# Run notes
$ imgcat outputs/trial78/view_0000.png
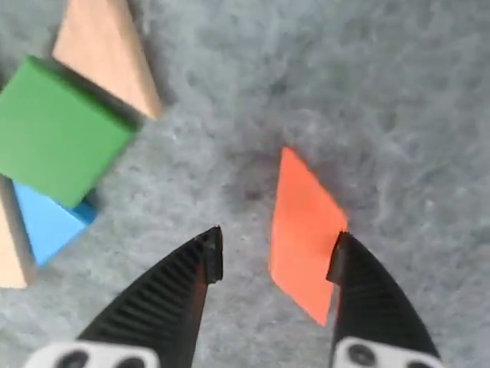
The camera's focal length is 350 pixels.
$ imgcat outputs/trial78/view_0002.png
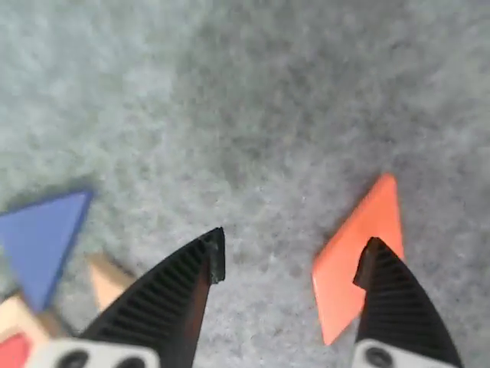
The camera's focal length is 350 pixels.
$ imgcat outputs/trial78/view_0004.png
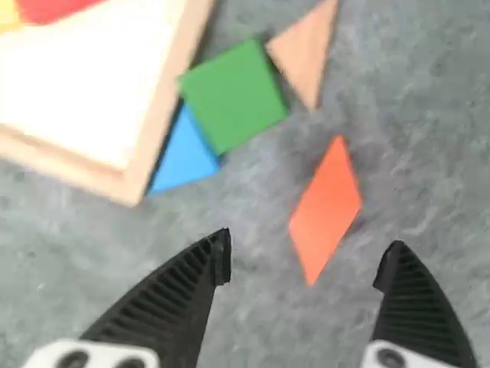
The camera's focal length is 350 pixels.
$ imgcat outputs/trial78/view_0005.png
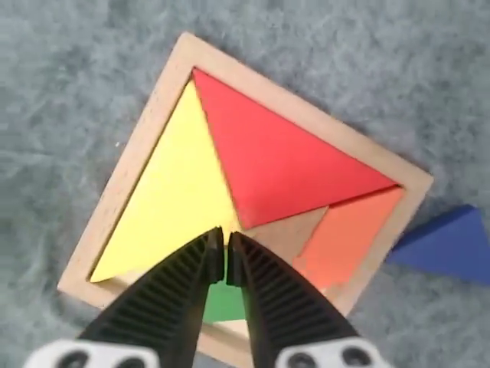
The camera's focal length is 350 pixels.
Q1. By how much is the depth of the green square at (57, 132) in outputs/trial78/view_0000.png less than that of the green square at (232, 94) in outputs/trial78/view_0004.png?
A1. 3.2 cm

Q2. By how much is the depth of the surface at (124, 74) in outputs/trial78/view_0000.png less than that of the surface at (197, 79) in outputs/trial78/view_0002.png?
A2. 2.3 cm

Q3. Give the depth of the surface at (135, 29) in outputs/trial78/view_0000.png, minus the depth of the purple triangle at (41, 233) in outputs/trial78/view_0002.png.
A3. -4.1 cm

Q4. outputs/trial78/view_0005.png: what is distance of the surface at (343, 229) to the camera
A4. 15.8 cm

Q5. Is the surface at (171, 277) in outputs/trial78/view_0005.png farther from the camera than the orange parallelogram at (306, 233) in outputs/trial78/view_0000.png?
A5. No

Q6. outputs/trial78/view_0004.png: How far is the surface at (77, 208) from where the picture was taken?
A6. 16.9 cm

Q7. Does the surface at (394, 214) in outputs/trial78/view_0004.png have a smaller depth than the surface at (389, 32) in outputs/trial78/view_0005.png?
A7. No

